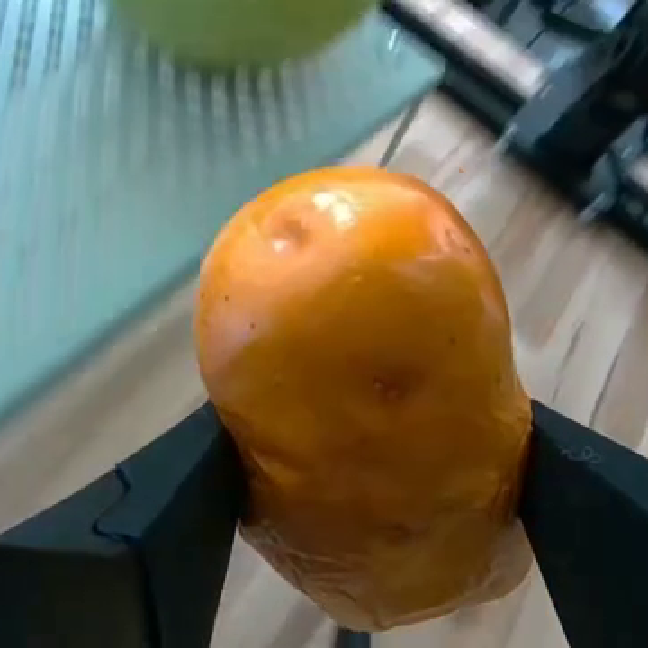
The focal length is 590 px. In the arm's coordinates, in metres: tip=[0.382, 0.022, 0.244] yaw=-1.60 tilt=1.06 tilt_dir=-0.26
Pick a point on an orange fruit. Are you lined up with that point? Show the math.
Orange fruit: at (364, 386)
Going straight down, the gripper lands at: (373, 430)
Offset right in the picture ≈ -0.015 m
Offset up in the picture ≈ -0.009 m, after correcting for the viewing angle (in raw pixels, the point is above the landing spot)
Picture right, in the arm's axes = (cos(yaw), sin(yaw)) = (cos(-1.60), sin(-1.60)) = (-0.029, -1.000)
Picture up, in the arm's axes = (-sin(yaw), cos(yaw)) = (1.000, -0.029)
Move = offset right × picture right + offset up × picture up = -0.015 × (-0.029, -1.000) + (-0.009) × (1.000, -0.029) = (-0.009, 0.015) m
New position = tip + move = (0.382, 0.022) + (-0.009, 0.015) = (0.373, 0.037) m
Distance to move = √((-0.009)² + 0.015²) = 0.017 m
Lined up (within 0.02 m)? 0.017 < 0.02, so yes
